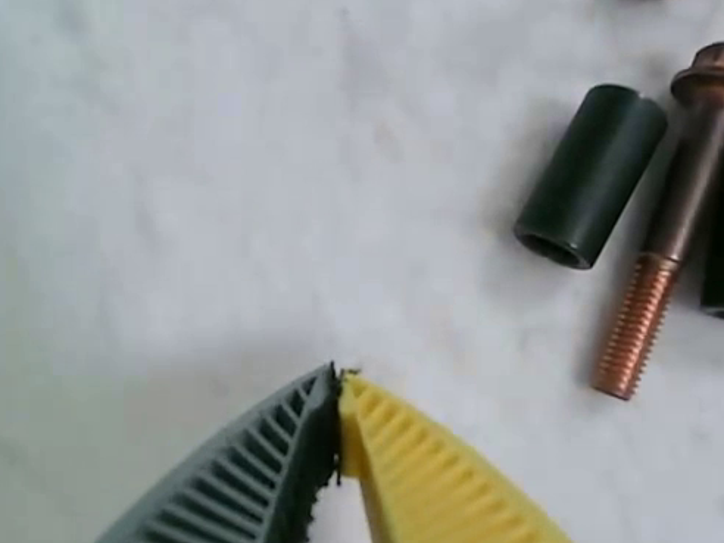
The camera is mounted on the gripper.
Question: Let me know the depth of the spot at (439, 19). (Unit: cm) Just the number.
Answer: 14.9

Question: Tell me the distance between the camera and the spot at (501, 511). (Unit: cm) Just the number.
Answer: 9.2

Question: Estimate the distance from the camera to the spot at (685, 539). (Unit: cm) Just the number.
Answer: 12.8

Question: I want to know how far the spot at (618, 108) is from the camera. (Unit: cm) Just the number.
Answer: 12.9

Question: How far is the spot at (618, 108) from the spot at (501, 511) (cm)? Just the number.
Answer: 8.1

Question: What distance is the spot at (203, 296) from the camera at (cm)? Just the number.
Answer: 14.3

Question: I'd like the distance from the camera to the spot at (670, 69). (Unit: cm) Just the number.
Answer: 14.2

Question: What's the depth to the spot at (128, 252) (cm)? Just the number.
Answer: 14.6

